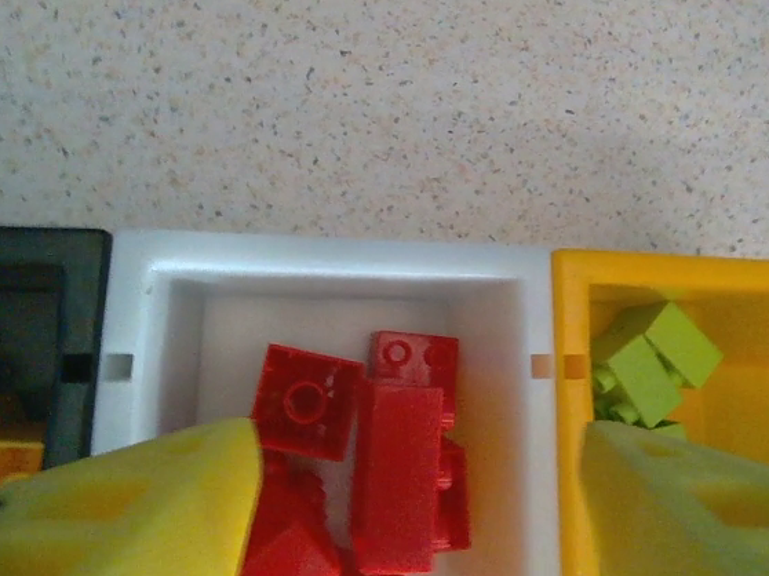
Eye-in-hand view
Taking the yellow bin near (x=700, y=274) as reference, the black bin near (x=32, y=258) appears on the left side in the photo.
In this photo, the way the white bin near (x=328, y=255) must go, left or right, to reach the black bin near (x=32, y=258) is left.
Gripper direction (vertical, image) to get away from the black bin near (x=32, y=258): down.
